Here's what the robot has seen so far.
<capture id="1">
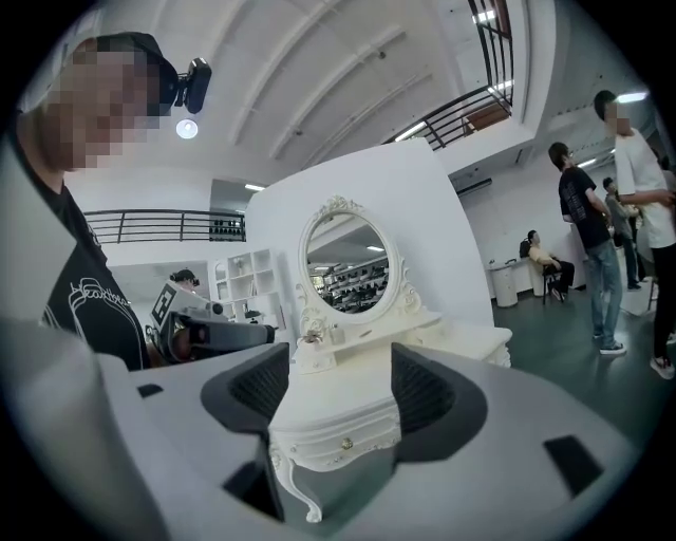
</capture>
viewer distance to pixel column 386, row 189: 113.8 centimetres
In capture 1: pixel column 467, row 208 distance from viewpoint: 242.9 centimetres
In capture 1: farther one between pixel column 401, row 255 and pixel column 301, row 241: pixel column 401, row 255
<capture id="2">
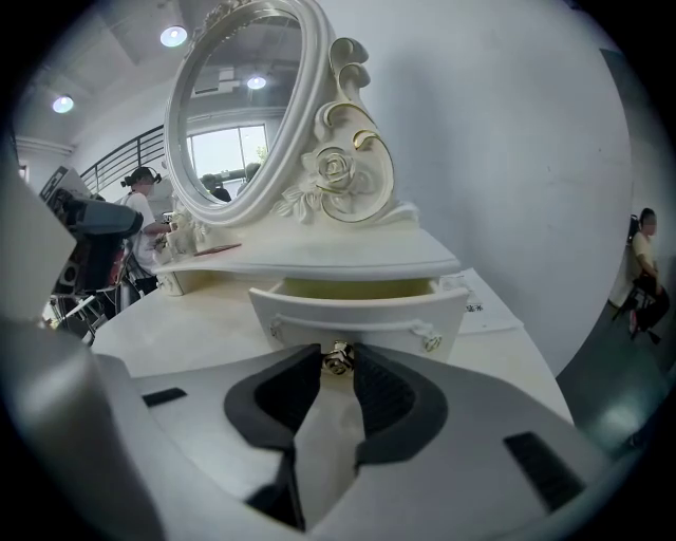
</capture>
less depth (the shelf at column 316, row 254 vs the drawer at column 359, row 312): the drawer
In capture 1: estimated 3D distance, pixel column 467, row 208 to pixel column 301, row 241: 326.1 centimetres
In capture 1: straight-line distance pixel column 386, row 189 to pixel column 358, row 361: 117.5 centimetres
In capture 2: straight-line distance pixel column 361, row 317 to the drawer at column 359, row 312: 0.4 centimetres
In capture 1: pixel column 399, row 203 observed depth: 107.5 centimetres
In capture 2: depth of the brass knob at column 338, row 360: 10.1 centimetres
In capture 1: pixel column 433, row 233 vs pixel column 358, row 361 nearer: pixel column 358, row 361
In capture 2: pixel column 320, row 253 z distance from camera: 17.2 centimetres
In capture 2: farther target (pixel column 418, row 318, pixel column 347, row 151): pixel column 347, row 151
